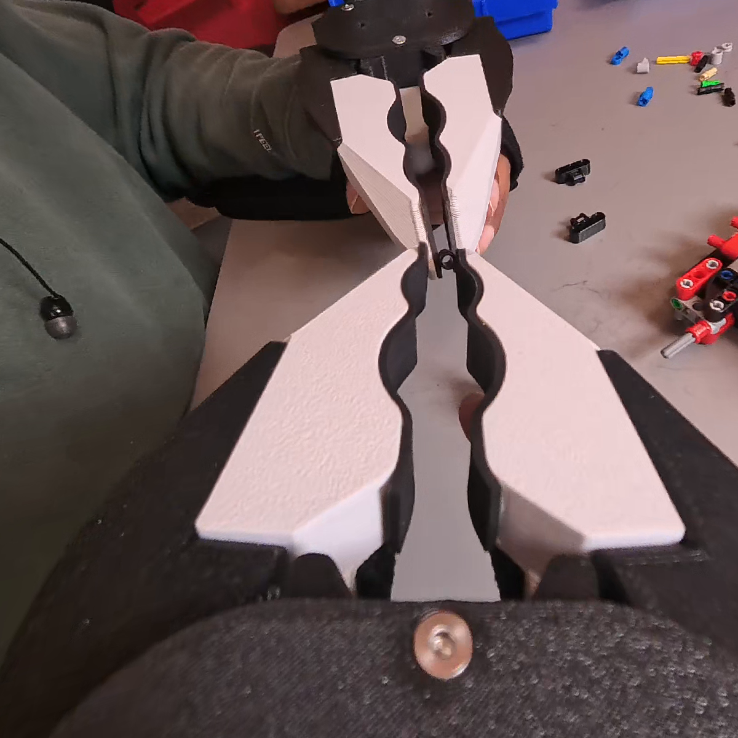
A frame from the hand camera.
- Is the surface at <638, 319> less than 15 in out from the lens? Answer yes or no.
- Yes.
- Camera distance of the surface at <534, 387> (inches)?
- 3.3 in.
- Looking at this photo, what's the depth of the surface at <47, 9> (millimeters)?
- 348 mm.
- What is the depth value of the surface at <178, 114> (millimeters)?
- 378 mm.
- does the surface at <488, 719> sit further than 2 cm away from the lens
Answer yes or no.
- Yes.
